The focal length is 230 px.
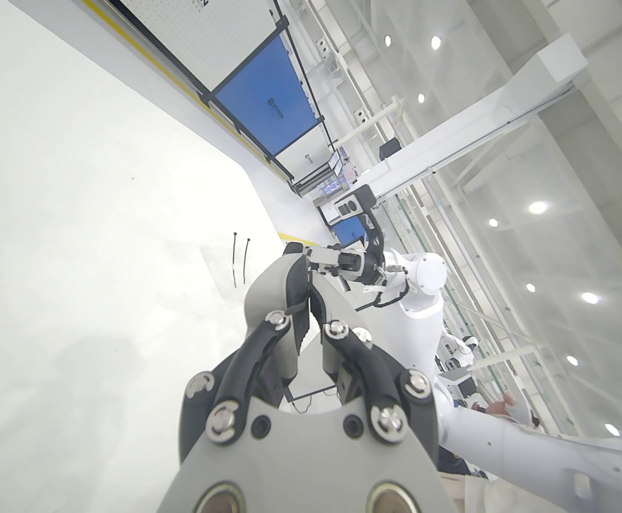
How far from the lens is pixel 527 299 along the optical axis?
351.8 centimetres

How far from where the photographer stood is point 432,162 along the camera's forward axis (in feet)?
8.75

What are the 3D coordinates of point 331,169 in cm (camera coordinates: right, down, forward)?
(42.6, -158.8, 358.9)

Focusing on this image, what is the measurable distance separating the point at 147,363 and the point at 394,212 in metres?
5.11

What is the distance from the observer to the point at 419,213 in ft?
15.06

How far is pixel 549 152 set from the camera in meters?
2.23

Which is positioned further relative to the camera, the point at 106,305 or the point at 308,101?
the point at 308,101

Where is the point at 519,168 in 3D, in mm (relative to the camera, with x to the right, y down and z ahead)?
(2656, -1246, 2661)

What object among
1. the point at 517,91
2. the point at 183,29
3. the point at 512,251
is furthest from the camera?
the point at 512,251

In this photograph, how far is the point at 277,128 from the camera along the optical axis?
8.748 ft

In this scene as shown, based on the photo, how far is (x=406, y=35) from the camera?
314.8cm

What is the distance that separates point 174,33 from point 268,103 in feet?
3.25

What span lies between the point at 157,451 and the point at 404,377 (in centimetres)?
24.5

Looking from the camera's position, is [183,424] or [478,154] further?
[478,154]

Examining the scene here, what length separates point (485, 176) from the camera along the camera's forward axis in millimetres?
3234

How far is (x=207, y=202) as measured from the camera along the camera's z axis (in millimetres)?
444

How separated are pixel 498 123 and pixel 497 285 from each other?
3005 millimetres

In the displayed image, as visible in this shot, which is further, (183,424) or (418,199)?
(418,199)

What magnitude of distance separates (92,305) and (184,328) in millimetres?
99

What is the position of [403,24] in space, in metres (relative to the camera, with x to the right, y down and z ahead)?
(1.428, -3.559, 3.077)

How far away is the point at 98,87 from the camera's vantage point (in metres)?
0.32

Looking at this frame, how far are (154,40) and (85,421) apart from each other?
93.72 inches

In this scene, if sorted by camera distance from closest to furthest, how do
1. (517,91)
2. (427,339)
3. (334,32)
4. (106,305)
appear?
(106,305), (427,339), (517,91), (334,32)
